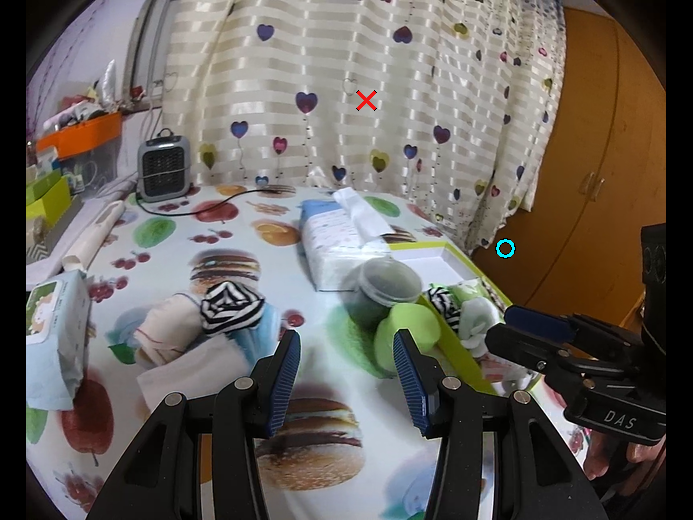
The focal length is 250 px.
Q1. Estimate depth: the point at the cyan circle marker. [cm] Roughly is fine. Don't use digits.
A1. Ninety-seven centimetres.

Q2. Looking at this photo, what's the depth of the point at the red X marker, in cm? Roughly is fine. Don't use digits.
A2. Fifty-seven centimetres.

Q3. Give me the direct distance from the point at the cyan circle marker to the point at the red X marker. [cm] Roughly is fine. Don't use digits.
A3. Eighty-seven centimetres.

